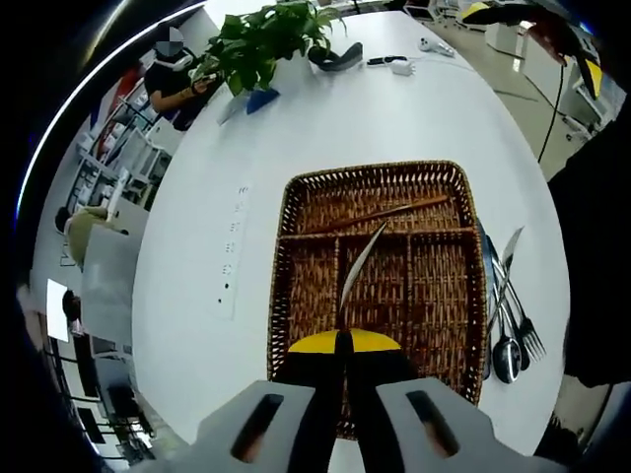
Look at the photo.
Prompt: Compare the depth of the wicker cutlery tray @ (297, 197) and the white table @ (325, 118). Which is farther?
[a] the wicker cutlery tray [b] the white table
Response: b

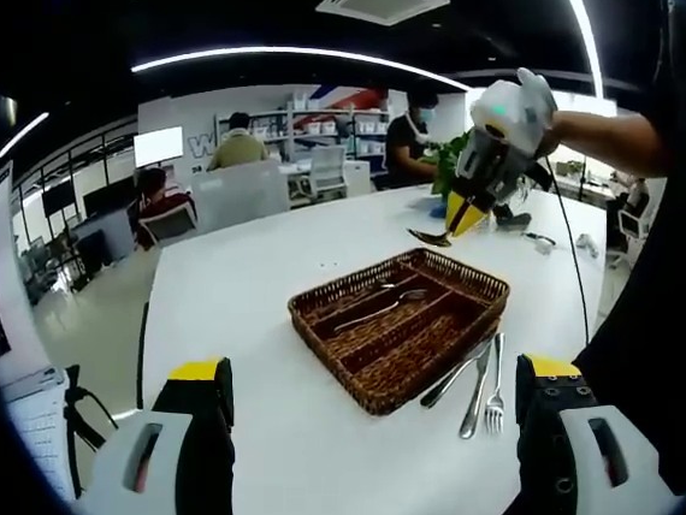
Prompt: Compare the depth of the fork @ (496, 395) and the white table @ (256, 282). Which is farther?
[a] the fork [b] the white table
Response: b

